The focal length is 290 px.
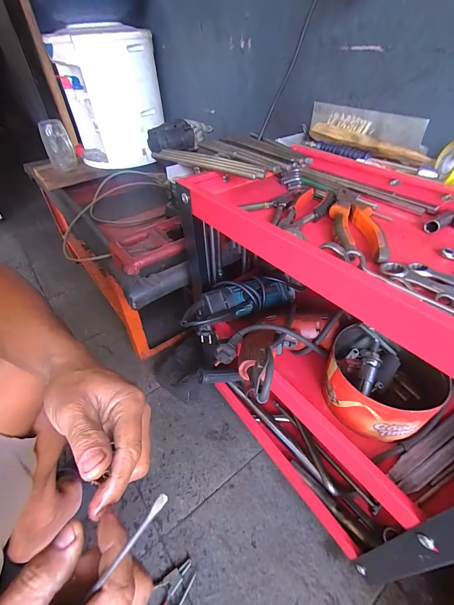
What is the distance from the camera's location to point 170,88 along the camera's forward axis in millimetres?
887

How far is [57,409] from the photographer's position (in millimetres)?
227

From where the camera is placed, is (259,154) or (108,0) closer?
(259,154)

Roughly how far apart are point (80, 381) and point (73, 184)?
82.2 centimetres

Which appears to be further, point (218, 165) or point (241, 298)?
point (241, 298)

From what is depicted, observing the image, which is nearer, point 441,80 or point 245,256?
point 441,80

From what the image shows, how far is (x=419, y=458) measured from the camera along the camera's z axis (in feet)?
1.25

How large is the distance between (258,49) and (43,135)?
640 mm

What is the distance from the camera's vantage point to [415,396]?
1.423 feet

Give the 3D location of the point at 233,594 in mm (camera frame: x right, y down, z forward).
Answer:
(11, 506, 501)

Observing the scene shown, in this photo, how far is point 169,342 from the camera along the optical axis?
87.4cm

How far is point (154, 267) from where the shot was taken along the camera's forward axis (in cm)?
59.0

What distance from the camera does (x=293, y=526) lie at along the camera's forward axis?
56.7 cm

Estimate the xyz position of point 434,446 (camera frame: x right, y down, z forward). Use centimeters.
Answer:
(27.8, 19.4, 38.9)

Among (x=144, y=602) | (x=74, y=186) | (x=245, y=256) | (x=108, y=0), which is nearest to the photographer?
(x=144, y=602)

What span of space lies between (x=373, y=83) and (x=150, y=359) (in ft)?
2.62

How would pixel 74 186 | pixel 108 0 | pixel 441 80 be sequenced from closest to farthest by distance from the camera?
pixel 441 80
pixel 108 0
pixel 74 186

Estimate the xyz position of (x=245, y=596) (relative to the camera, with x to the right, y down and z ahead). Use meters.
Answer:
(0.031, 0.507, 0.499)

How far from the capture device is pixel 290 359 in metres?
0.54

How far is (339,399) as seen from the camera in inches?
16.10

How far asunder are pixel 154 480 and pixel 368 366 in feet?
1.67

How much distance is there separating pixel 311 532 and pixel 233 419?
269mm

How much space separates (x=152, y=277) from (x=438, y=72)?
0.54 metres
